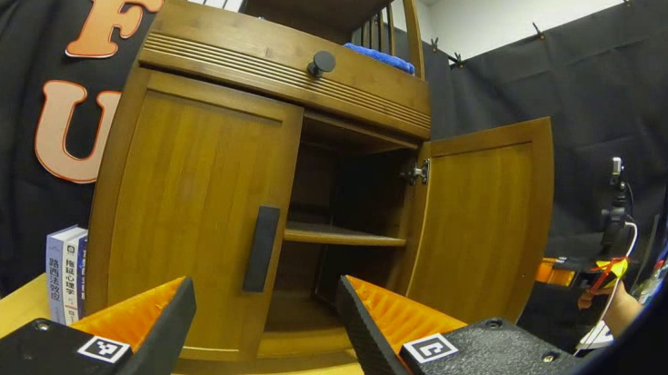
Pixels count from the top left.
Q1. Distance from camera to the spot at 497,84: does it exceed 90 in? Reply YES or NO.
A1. NO

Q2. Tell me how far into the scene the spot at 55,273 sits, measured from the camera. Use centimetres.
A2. Its depth is about 33.6 cm.

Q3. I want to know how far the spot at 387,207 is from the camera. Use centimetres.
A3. Estimated at 65.7 cm.

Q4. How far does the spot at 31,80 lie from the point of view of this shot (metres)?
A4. 0.452 m, roughly.

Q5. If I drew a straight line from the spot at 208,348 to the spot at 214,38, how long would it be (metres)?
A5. That's roughly 0.586 m.

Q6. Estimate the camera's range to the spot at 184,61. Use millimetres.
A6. Estimated at 351 mm.

